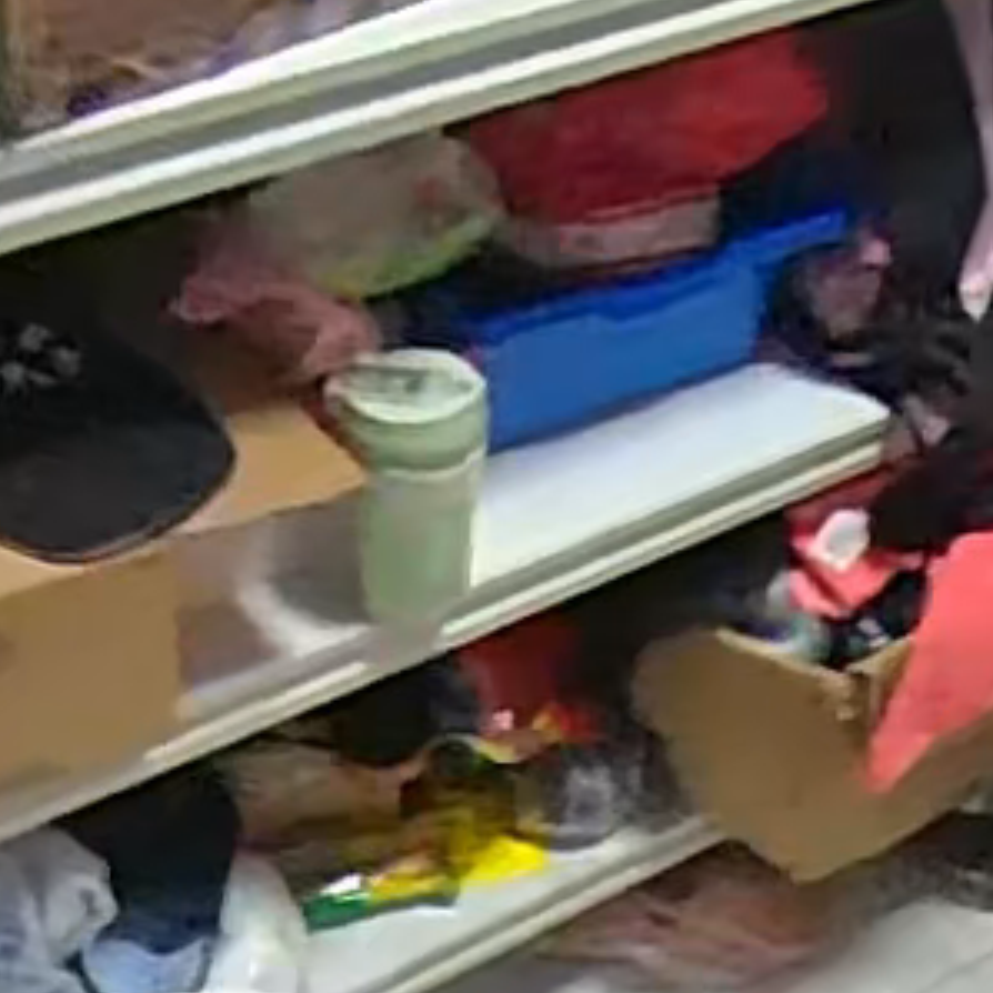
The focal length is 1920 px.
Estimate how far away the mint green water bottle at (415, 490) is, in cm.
114.4
